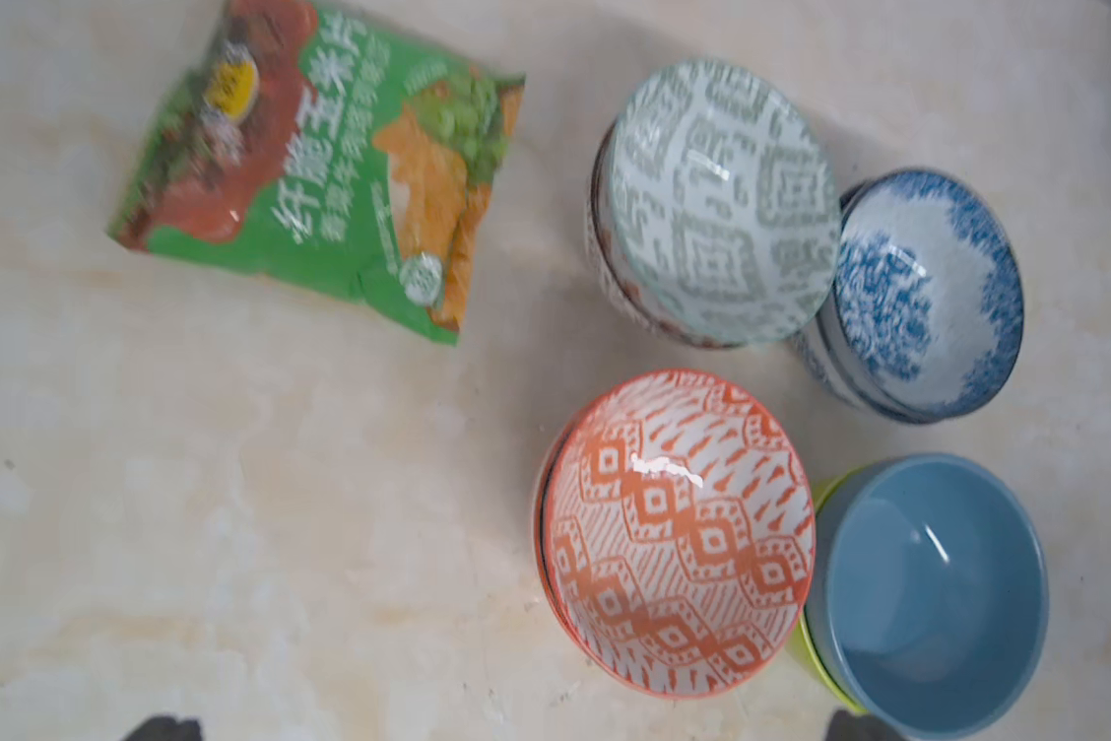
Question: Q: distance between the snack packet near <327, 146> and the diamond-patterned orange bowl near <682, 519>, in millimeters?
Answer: Just about 205mm.

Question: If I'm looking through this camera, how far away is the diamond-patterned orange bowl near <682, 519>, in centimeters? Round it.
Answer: About 28cm.

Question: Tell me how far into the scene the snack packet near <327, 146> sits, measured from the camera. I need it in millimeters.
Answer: That's 261mm.

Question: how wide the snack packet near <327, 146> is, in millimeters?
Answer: 134mm, roughly.

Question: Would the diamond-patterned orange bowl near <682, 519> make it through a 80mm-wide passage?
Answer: No.

